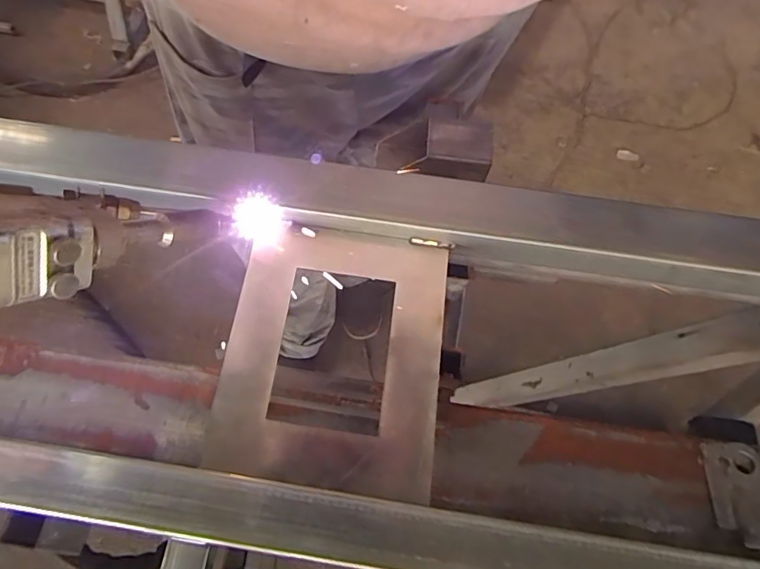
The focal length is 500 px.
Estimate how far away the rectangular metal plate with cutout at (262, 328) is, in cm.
28.1
